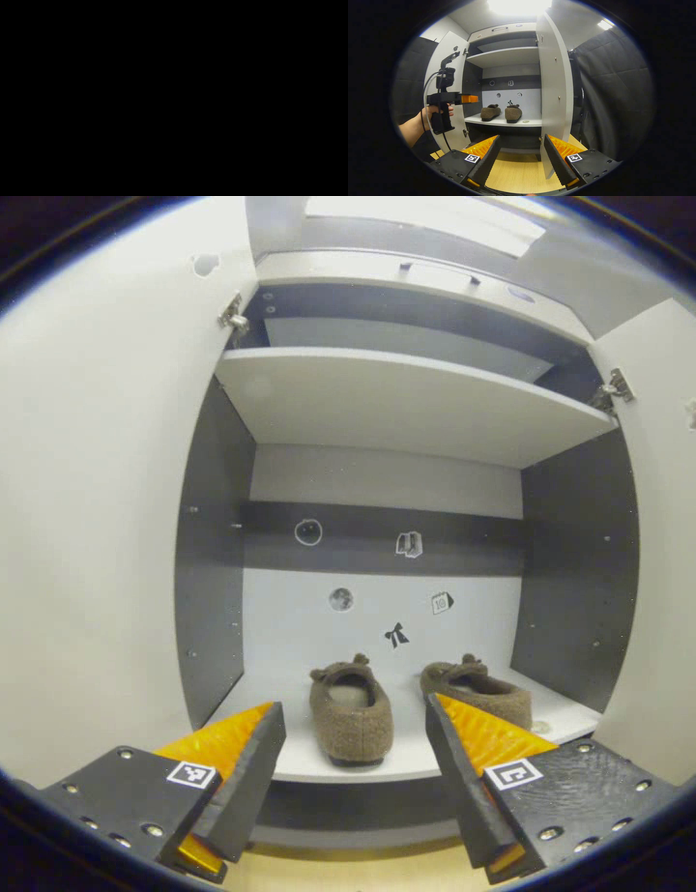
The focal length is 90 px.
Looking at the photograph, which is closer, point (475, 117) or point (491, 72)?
point (475, 117)

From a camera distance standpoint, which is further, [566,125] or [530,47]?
[530,47]

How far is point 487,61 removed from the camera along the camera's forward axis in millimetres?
566

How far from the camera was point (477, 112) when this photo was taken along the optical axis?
634 millimetres

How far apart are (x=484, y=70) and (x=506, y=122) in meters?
0.571

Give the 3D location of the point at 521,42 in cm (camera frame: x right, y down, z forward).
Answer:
(-1.3, -51.2, 54.1)

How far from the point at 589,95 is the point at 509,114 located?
997mm

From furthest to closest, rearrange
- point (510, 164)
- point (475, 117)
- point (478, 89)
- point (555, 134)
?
point (478, 89)
point (475, 117)
point (510, 164)
point (555, 134)

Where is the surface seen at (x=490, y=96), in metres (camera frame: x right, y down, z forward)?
(-0.279, -0.036, 0.719)

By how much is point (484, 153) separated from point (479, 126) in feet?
2.110

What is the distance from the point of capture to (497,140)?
0.126 metres

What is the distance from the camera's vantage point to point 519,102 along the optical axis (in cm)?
70.5

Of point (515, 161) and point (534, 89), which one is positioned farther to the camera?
point (534, 89)

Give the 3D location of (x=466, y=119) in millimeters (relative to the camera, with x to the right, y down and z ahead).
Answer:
(-363, 141, 453)

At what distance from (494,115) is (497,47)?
0.635 metres

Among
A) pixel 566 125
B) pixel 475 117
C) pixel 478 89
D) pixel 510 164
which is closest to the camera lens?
pixel 566 125

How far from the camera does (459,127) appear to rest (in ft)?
1.279

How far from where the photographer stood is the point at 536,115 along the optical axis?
608 millimetres

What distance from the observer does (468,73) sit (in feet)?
1.691

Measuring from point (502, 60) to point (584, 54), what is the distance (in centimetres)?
107.2

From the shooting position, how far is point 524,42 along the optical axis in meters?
0.546

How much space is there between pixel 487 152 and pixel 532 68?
0.712 meters

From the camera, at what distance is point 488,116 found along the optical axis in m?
0.458
